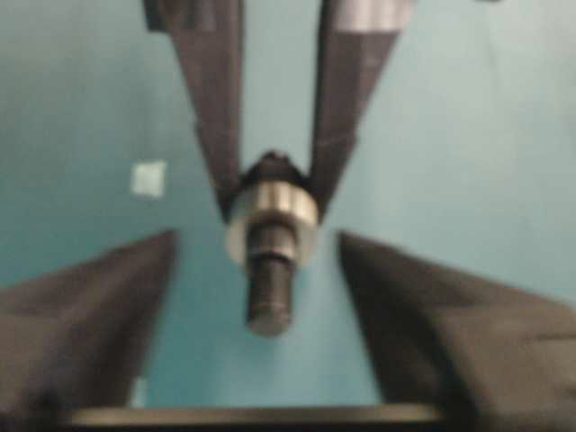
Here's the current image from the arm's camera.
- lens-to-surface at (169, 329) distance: 226 mm
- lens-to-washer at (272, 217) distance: 116 mm
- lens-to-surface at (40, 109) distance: 260 mm
